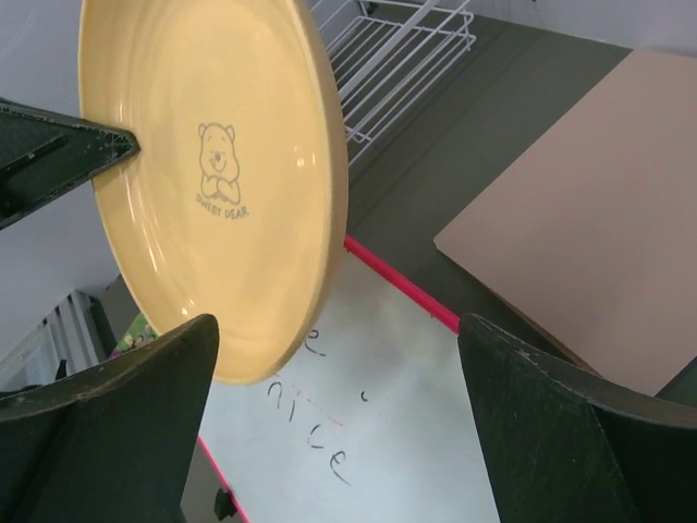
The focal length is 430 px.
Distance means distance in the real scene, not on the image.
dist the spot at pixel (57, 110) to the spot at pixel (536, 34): 65.2 centimeters
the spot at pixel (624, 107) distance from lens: 42.4 centimeters
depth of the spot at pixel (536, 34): 53.0 centimeters
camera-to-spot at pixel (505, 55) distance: 53.7 centimeters
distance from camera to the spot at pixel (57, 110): 59.2 centimeters
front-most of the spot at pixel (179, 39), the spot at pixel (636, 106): the spot at pixel (179, 39)
